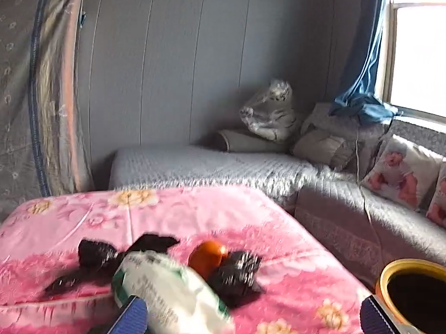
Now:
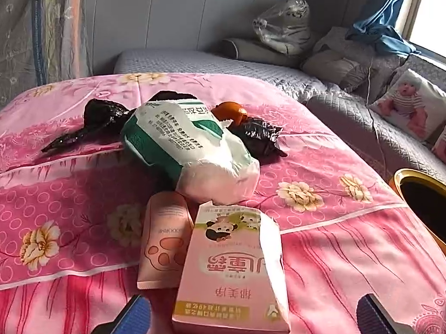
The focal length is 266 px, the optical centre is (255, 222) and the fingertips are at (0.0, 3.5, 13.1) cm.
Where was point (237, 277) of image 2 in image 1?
out of view
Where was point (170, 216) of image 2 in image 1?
out of view
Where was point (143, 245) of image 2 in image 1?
out of view
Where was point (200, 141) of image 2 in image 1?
[176, 311]
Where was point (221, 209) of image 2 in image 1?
out of view
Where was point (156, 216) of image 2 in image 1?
out of view
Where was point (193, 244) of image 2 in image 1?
out of view
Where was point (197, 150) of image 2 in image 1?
[173, 324]
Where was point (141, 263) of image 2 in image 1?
out of view
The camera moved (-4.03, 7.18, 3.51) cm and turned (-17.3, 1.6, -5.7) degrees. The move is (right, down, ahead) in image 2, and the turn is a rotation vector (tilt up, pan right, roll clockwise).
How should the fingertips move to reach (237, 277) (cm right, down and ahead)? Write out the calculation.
Match in image 1: out of view, so can't triangulate
Estimated depth: about 15.2 cm
Right of the camera = (x - centre x) * depth / focal length = (237 - 255) * 15.2 / 266 = -1.0 cm
Down from the camera = (y - centre y) * depth / focal length = (277 - 222) * 15.2 / 266 = 3.1 cm
From the fingertips = (right, down, depth) - fingertips = (-1.0, 3.1, 15.2) - (0.0, 3.5, 13.1) = (-1.0, -0.4, 2.1) cm
Between the fingers? no
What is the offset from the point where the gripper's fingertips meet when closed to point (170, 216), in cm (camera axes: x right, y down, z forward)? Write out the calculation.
Match in image 1: out of view, so can't triangulate
Estimated depth: about 19.5 cm
Right of the camera: about -6.5 cm
Down from the camera: about -0.4 cm
From the fingertips = (right, down, depth) - fingertips = (-6.5, -0.4, 19.5) - (0.0, 3.5, 13.1) = (-6.5, -3.9, 6.4) cm
Between the fingers? no
